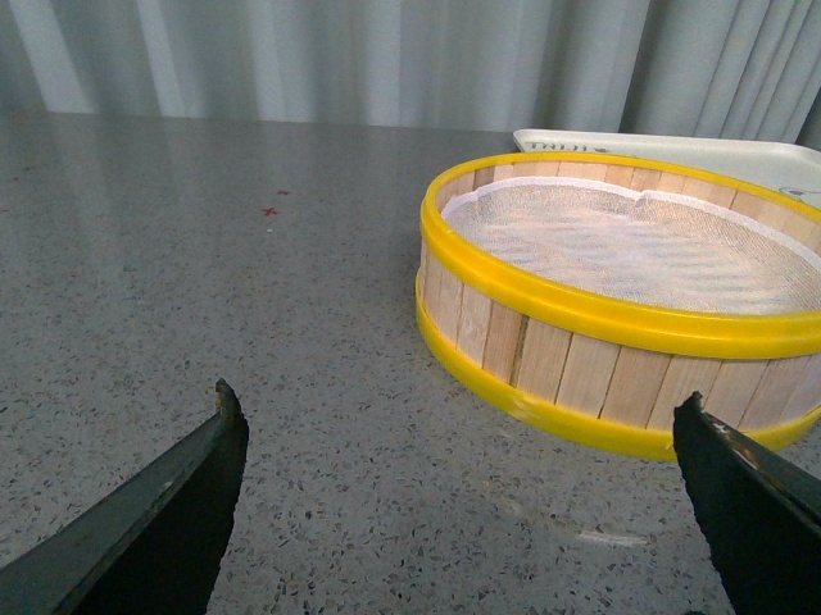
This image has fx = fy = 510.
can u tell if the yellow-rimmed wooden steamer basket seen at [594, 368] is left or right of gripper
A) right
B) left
A
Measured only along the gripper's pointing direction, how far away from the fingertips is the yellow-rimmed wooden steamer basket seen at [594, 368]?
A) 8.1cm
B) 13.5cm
A
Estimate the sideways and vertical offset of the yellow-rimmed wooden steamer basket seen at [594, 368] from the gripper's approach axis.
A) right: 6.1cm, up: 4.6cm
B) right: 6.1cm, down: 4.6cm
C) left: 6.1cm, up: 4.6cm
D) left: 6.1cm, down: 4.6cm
B
